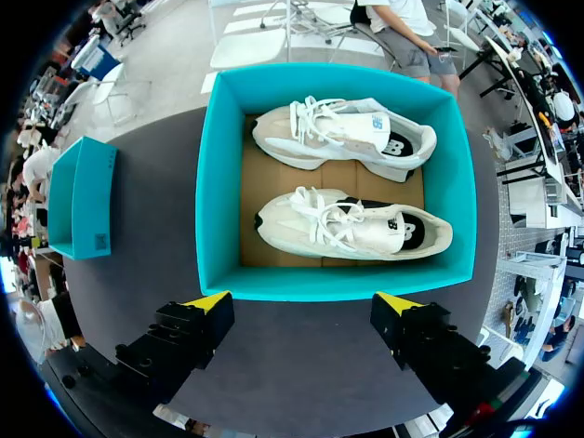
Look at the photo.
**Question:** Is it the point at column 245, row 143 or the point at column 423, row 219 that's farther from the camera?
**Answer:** point at column 245, row 143

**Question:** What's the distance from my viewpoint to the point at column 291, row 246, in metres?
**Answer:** 0.27

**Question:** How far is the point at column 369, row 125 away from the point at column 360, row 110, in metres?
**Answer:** 0.03

